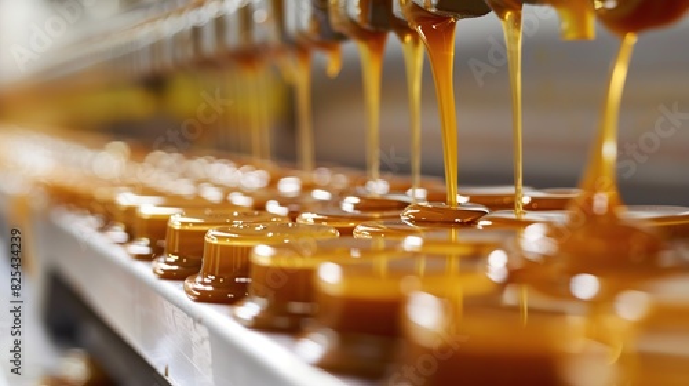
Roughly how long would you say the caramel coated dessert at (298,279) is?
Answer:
Around 4.2 cm, longest side.
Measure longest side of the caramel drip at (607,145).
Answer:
It's 4.3 cm long.
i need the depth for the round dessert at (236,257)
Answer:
I'd say 40.1 cm.
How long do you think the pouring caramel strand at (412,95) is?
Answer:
5.6 cm end to end.
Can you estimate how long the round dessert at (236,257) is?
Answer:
My estimate is 4.1 cm.
